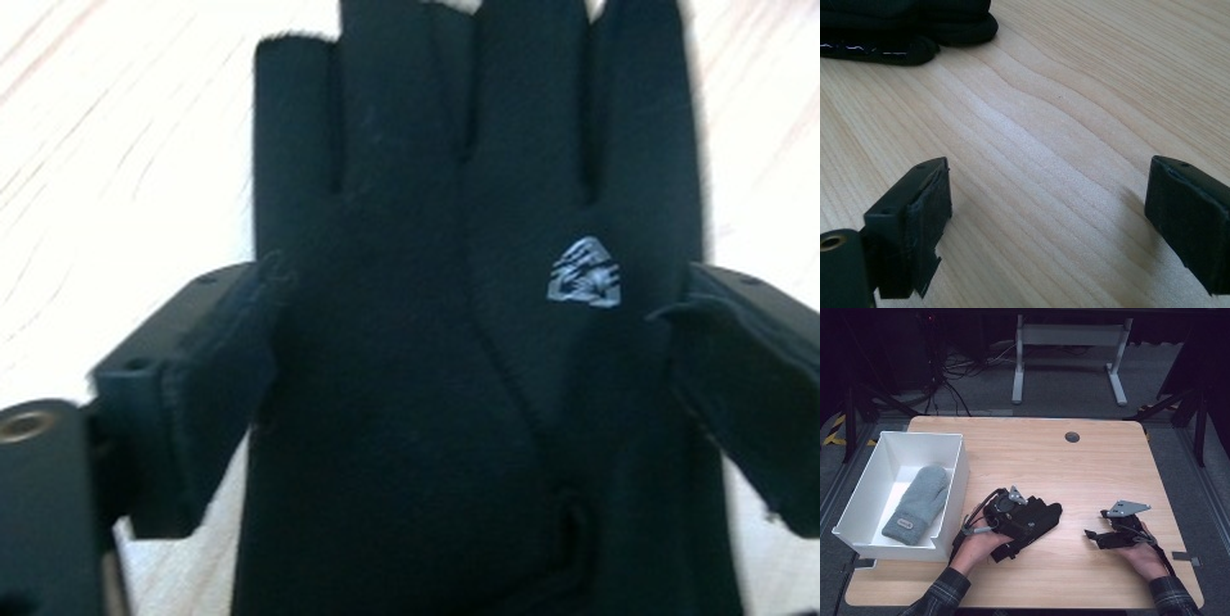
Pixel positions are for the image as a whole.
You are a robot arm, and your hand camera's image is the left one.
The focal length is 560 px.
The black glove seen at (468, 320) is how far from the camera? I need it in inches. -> 4.8 inches
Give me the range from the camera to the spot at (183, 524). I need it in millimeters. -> 75 millimeters
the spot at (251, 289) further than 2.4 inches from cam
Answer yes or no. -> yes
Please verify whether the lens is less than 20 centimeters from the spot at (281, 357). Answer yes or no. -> yes
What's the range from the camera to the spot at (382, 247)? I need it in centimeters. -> 12.7 centimeters
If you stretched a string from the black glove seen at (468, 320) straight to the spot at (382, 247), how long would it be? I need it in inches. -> 1.0 inches
